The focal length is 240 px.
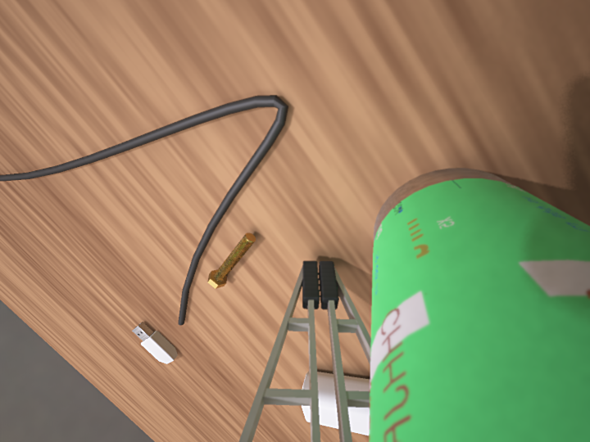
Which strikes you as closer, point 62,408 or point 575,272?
point 575,272

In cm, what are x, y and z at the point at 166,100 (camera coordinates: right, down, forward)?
(-5.6, -5.3, 10.4)

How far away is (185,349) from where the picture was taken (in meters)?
0.18

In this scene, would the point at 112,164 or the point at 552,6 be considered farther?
the point at 112,164

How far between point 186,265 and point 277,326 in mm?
66

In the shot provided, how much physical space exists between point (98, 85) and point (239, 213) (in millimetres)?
88

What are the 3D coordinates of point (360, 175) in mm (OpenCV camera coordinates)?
(26, -18, 93)

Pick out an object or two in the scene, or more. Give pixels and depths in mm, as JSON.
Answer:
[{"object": "USB stick", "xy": [156, 344], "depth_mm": 179}, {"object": "bolt", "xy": [230, 262], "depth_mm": 123}]

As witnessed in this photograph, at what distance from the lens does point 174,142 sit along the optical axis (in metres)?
0.11

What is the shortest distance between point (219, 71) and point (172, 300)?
0.14 m

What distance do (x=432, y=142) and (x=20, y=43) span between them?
0.624 ft

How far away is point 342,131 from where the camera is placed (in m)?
0.09

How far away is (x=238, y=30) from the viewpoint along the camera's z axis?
3.35 inches

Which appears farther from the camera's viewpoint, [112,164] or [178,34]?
[112,164]

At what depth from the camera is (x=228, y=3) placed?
0.271 feet

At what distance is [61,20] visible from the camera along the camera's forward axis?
0.10 metres

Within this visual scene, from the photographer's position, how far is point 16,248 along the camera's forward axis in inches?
7.81

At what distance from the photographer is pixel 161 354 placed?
184 mm
